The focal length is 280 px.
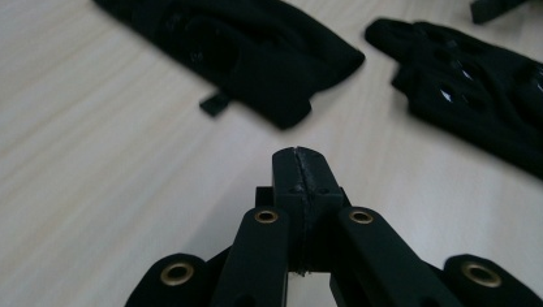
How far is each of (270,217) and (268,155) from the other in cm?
8.6

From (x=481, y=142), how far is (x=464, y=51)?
7.0cm

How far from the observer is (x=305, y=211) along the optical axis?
0.078m

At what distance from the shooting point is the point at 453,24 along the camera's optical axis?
231 mm

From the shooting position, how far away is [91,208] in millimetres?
134

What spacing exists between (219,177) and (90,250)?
2.58 inches

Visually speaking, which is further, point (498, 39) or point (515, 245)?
point (498, 39)

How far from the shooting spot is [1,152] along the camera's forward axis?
14.6 centimetres

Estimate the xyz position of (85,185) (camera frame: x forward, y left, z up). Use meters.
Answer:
(0.140, 0.093, -0.016)

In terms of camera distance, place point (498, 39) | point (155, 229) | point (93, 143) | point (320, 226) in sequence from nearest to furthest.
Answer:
point (320, 226) < point (155, 229) < point (93, 143) < point (498, 39)

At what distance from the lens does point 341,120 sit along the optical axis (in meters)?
0.171

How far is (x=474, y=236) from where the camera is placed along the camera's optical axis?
5.50 inches

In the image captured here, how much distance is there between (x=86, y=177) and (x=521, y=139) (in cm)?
23.6

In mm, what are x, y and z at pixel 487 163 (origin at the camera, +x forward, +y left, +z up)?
(162, -125, -6)

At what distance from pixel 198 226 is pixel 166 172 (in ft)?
0.114

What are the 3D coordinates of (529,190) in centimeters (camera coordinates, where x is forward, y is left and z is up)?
(15.5, -14.2, -2.0)

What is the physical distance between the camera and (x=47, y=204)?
0.134 meters

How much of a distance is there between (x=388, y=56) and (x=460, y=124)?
2.82 inches

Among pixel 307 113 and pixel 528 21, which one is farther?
pixel 528 21

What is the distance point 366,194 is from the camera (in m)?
0.147

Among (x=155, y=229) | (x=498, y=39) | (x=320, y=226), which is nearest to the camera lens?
(x=320, y=226)

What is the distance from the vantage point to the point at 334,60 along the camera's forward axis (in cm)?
17.3

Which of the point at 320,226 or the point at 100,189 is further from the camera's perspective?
the point at 100,189
